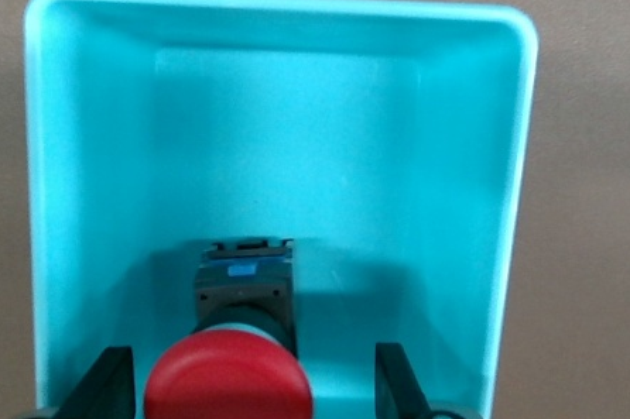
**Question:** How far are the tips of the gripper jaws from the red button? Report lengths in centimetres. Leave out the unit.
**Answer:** 4.6

